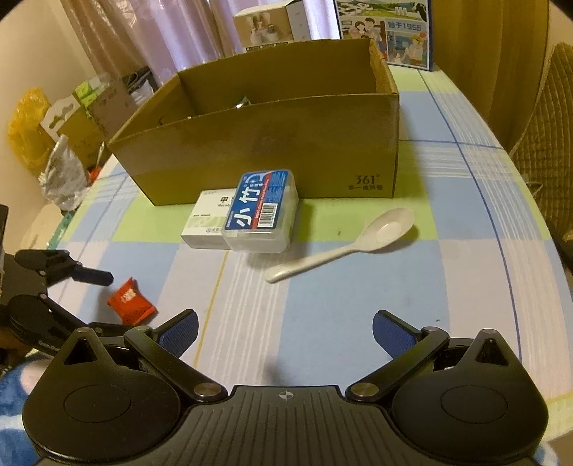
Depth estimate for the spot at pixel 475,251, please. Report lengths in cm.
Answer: 22.0 centimeters.
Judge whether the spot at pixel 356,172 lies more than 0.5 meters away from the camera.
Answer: No.
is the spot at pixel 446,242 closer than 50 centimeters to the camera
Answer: Yes.
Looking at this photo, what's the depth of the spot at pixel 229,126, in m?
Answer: 0.232 meters.
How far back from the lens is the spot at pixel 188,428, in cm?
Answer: 4.3 centimeters.
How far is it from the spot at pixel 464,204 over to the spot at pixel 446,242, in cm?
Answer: 6.3 centimeters.
